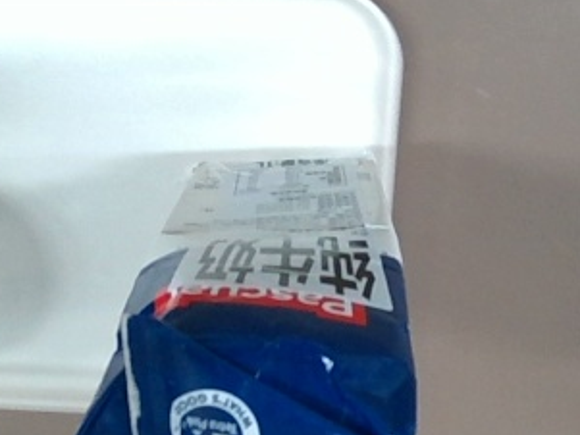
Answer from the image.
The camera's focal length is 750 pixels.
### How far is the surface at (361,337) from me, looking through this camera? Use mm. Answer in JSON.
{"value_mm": 136}

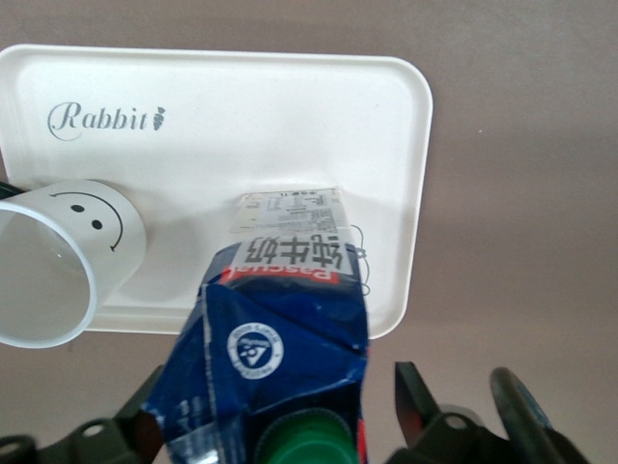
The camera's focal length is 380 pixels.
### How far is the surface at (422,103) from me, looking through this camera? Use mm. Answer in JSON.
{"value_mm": 263}

